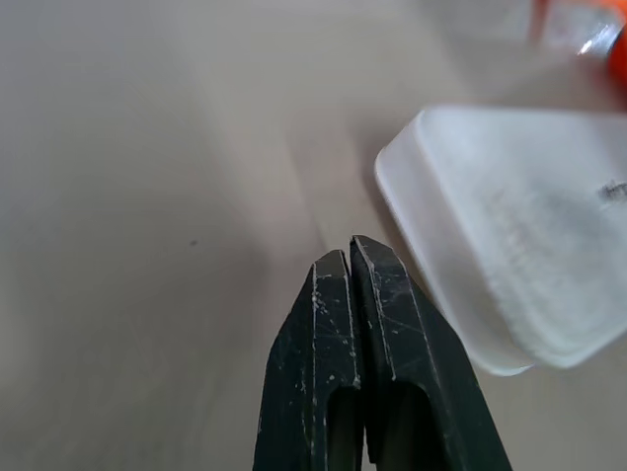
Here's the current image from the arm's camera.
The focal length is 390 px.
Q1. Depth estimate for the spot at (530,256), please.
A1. About 114 millimetres.

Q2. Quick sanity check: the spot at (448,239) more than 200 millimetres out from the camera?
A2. No.

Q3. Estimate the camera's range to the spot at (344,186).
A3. About 142 millimetres.

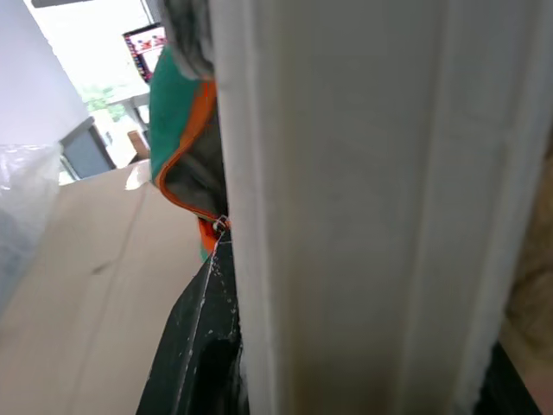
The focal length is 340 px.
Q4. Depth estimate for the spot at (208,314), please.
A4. About 62 millimetres.

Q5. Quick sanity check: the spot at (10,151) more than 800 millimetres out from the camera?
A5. No.

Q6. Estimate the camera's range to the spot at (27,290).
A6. About 357 millimetres.

